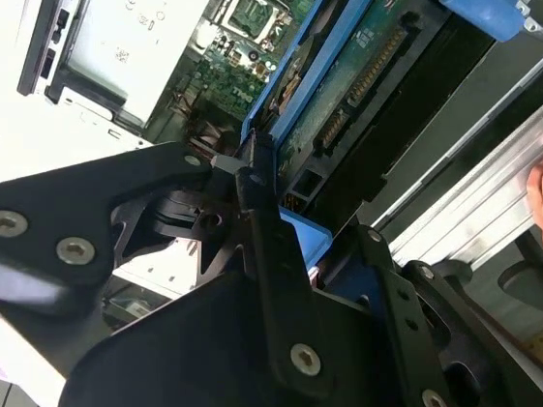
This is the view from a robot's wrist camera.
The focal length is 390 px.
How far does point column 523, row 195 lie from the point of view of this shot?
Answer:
55.2cm
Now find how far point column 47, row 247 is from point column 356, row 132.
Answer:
8.8cm
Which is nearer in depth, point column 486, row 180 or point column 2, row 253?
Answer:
point column 2, row 253
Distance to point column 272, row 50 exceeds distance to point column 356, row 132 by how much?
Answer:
31.0cm
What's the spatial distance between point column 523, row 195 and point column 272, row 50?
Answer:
41.6cm
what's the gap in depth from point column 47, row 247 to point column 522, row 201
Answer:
49.2cm
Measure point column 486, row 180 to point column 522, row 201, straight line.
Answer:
7.1cm
